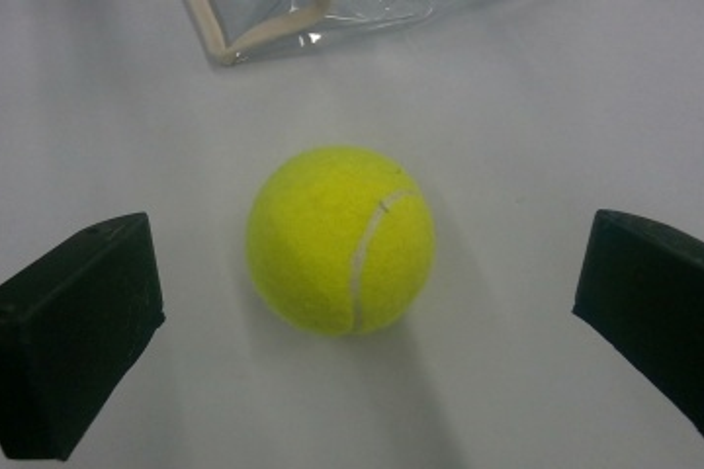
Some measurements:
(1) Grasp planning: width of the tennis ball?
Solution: About 6.0 cm.
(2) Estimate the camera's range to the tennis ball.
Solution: About 12.2 cm.
